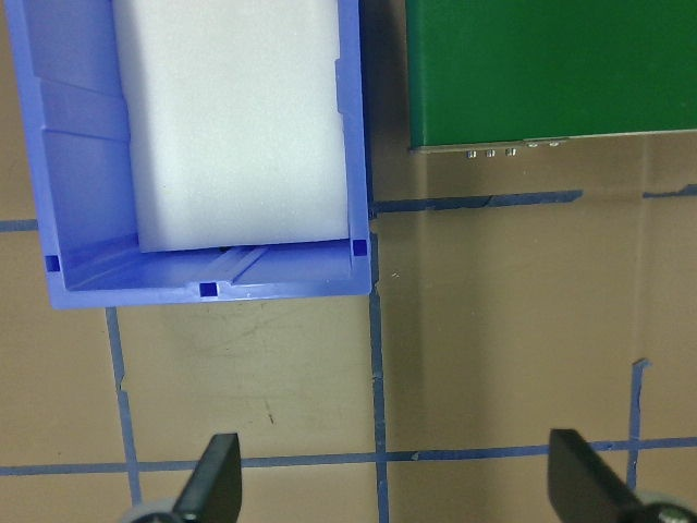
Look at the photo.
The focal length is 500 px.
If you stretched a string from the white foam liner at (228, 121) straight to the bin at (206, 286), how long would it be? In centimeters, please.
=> 15 centimeters
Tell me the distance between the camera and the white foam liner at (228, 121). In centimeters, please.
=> 40 centimeters
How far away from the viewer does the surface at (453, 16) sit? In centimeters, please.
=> 35 centimeters
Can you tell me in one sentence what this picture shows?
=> A view down past two dark gripper fingers shows a blue plastic bin with a white sheet inside and a green rectangular object, on a tan surface marked with lines of blue tape.
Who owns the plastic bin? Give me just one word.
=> Unknown
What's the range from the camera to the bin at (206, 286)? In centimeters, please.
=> 32 centimeters
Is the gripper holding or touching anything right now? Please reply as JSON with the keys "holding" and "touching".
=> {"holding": null, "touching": null}
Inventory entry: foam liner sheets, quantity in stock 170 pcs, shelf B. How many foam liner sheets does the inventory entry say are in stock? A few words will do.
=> 170 pcs
